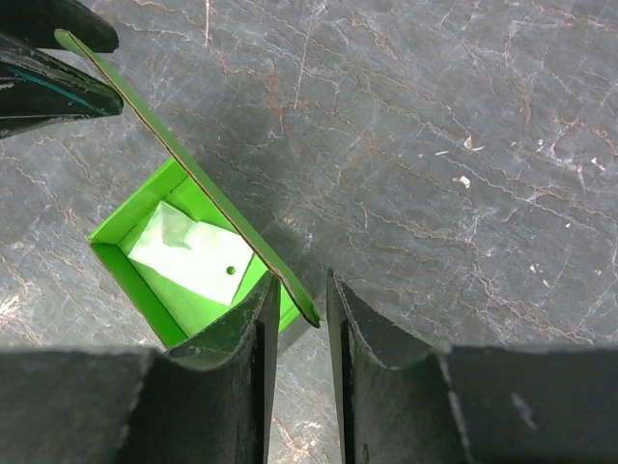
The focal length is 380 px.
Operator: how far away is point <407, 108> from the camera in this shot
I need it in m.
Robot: 0.246 meters
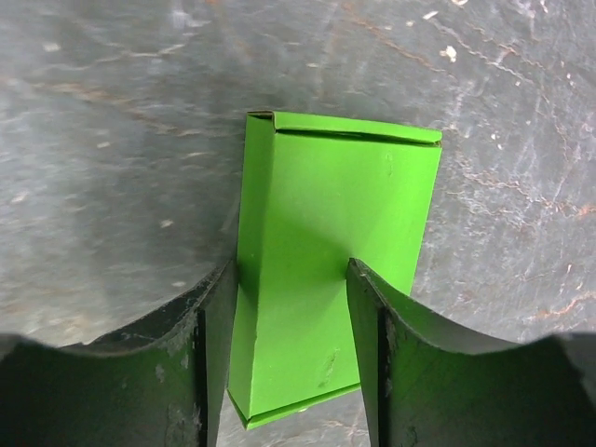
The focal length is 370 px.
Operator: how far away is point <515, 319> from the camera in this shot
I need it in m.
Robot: 0.310 meters
